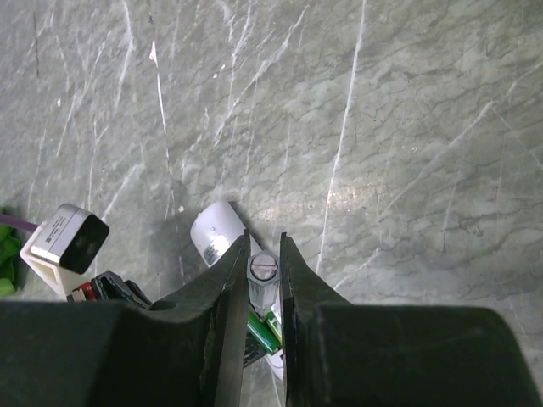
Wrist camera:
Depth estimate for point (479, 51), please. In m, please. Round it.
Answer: around 0.19 metres
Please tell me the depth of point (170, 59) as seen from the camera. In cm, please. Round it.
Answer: around 32 centimetres
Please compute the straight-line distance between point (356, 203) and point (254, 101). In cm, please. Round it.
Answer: around 12 centimetres
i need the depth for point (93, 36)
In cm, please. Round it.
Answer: around 39 centimetres
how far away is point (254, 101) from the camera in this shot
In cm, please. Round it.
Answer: around 27 centimetres
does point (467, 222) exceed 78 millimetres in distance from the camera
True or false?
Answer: true
